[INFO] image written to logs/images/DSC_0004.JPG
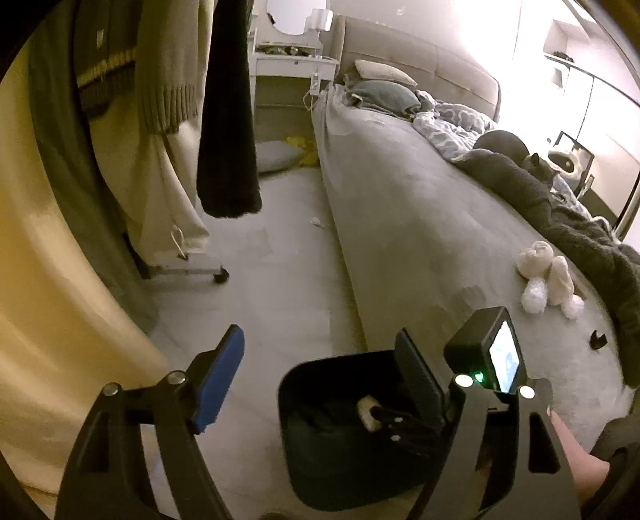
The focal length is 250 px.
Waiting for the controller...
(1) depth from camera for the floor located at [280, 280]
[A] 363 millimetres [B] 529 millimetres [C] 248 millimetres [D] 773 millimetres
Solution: D
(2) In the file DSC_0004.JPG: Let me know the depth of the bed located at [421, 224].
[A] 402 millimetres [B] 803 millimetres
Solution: A
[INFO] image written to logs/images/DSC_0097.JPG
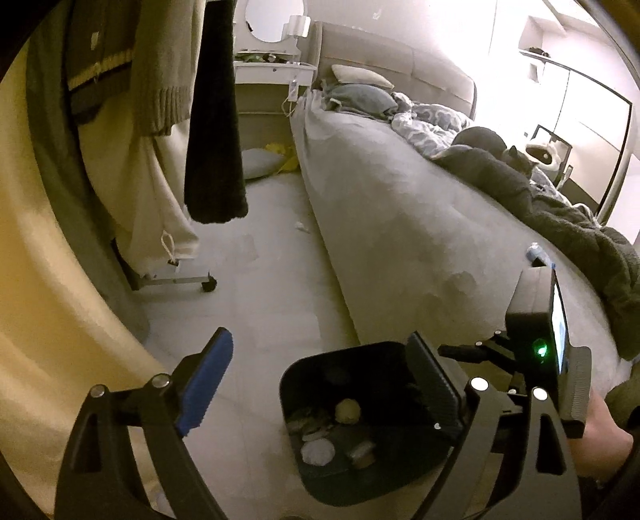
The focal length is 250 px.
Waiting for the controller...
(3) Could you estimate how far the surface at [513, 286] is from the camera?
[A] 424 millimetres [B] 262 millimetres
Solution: B
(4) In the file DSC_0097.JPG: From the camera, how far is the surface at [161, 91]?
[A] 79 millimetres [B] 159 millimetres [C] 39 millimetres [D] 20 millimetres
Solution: B
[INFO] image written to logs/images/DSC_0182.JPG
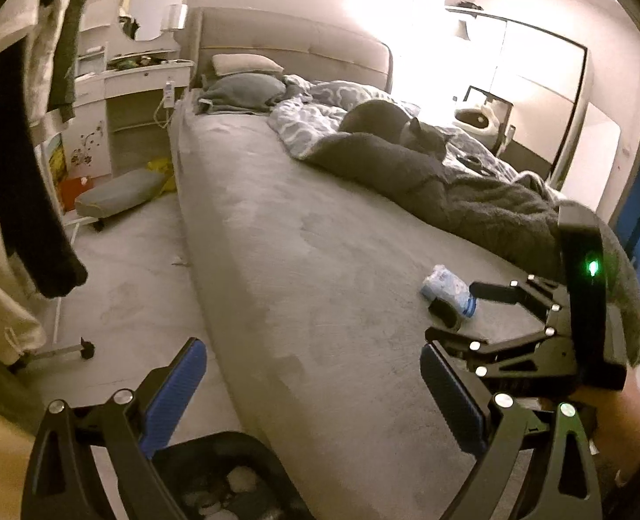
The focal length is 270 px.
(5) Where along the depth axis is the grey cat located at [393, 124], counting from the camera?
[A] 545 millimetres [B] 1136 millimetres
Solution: A
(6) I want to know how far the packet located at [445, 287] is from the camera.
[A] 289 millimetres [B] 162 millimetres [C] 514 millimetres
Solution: A
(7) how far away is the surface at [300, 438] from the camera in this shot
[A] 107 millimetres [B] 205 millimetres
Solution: B
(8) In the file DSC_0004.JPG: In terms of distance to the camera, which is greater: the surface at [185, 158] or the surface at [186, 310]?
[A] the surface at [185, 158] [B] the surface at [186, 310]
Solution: B
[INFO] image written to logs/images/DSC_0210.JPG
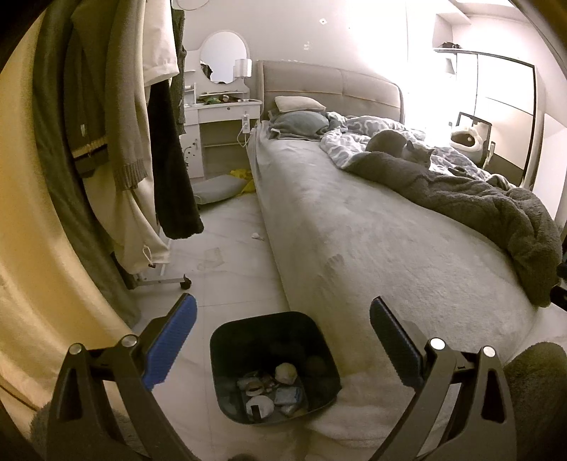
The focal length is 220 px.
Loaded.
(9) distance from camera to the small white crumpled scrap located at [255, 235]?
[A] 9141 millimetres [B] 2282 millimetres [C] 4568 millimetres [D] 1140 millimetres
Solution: D
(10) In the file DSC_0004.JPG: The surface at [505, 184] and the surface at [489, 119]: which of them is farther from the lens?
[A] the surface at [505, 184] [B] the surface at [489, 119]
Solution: B
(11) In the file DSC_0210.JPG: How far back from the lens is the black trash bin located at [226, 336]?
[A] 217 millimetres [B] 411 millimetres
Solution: B
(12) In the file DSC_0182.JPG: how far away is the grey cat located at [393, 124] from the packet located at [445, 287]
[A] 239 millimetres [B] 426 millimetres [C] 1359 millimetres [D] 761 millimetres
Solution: B
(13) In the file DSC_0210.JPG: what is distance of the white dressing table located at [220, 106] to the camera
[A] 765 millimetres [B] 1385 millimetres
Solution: B
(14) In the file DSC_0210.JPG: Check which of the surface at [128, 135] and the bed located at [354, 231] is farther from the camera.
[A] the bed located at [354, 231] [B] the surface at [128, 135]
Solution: A
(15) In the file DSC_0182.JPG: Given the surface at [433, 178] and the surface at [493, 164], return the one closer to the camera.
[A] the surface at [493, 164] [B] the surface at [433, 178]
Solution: B
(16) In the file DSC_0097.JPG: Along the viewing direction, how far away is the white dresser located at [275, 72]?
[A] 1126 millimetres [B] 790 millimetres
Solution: A
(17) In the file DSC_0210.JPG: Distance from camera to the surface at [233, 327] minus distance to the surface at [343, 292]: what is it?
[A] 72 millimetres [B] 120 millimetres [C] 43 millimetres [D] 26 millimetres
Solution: A
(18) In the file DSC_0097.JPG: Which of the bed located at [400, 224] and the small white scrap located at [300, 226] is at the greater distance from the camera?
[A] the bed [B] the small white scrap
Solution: B
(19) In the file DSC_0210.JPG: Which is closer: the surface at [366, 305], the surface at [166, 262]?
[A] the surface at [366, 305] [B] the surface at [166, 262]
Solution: A
